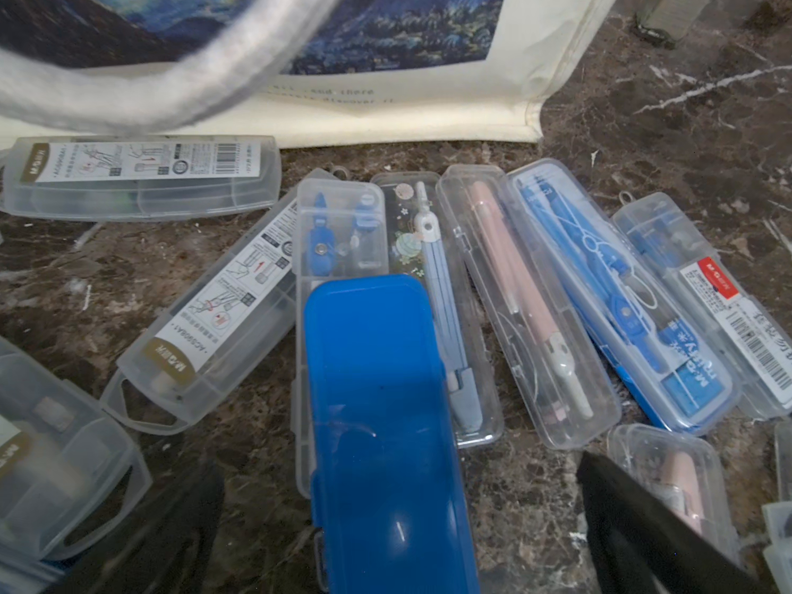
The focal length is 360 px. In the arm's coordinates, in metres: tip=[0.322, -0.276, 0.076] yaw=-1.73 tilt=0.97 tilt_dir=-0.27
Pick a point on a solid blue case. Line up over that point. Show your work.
Solid blue case: pixel (379, 425)
Where the gripper would land: (384, 476)
Offset right in the image ≈ -0.003 m
Offset up in the image ≈ 0.016 m
Image right, in the arm's axes = (cos(yaw), sin(yaw)) = (cos(-1.73), sin(-1.73)) = (-0.159, -0.987)
Image up, in the arm's axes = (-sin(yaw), cos(yaw)) = (0.987, -0.159)
Move = offset right * image right + offset up * image up = -0.003 * (-0.159, -0.987) + 0.016 * (0.987, -0.159) = (0.016, 0.000) m
Target = tip + move = (0.322, -0.276) + (0.016, 0.000) = (0.338, -0.276) m
Length of the move = sqrt(0.016^2 + 0.000^2) = 0.016 m
Already lined up (within 0.02 m)? 0.016 < 0.02, so yes
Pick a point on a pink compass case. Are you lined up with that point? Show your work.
Pink compass case: pixel (528, 310)
Where the gripper would land: (384, 476)
Offset right in the image ≈ 0.071 m
Offset up in the image ≈ 0.067 m
Image right, in the arm's axes = (cos(yaw), sin(yaw)) = (cos(-1.73), sin(-1.73)) = (-0.159, -0.987)
Image up, in the arm's axes = (-sin(yaw), cos(yaw)) = (0.987, -0.159)
Move = offset right * image right + offset up * image up = 0.071 * (-0.159, -0.987) + 0.067 * (0.987, -0.159) = (0.055, -0.081) m
Target = tip + move = (0.322, -0.276) + (0.055, -0.081) = (0.377, -0.357) m
Length of the move = sqrt(0.055^2 + (-0.081)^2) = 0.098 m
Lined up (within 0.02 m)? 0.098 >= 0.02, so no
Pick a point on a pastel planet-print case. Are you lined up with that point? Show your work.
Pastel planet-print case: pixel (410, 243)
Where the gripper would land: (384, 476)
Offset right in the image ≈ 0.014 m
Offset up in the image ≈ 0.102 m
Image right, in the arm's axes = (cos(yaw), sin(yaw)) = (cos(-1.73), sin(-1.73)) = (-0.159, -0.987)
Image up, in the arm's axes = (-sin(yaw), cos(yaw)) = (0.987, -0.159)
Move = offset right * image right + offset up * image up = 0.014 * (-0.159, -0.987) + 0.102 * (0.987, -0.159) = (0.098, -0.030) m
Target = tip + move = (0.322, -0.276) + (0.098, -0.030) = (0.420, -0.306) m
Length of the move = sqrt(0.098^2 + (-0.030)^2) = 0.102 m
Lined up (within 0.02 m)? 0.102 >= 0.02, so no
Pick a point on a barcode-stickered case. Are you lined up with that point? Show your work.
Barcode-stickered case: pixel (721, 305)
Where the gripper would land: (384, 476)
Offset right in the image ≈ 0.184 m
Offset up in the image ≈ 0.076 m
Image right, in the arm's axes = (cos(yaw), sin(yaw)) = (cos(-1.73), sin(-1.73)) = (-0.159, -0.987)
Image up, in the arm's axes = (-sin(yaw), cos(yaw)) = (0.987, -0.159)
Move = offset right * image right + offset up * image up = 0.184 * (-0.159, -0.987) + 0.076 * (0.987, -0.159) = (0.046, -0.194) m
Target = tip + move = (0.322, -0.276) + (0.046, -0.194) = (0.368, -0.470) m
Length of the move = sqrt(0.046^2 + (-0.194)^2) = 0.199 m
Lined up (within 0.02 m)? 0.199 >= 0.02, so no
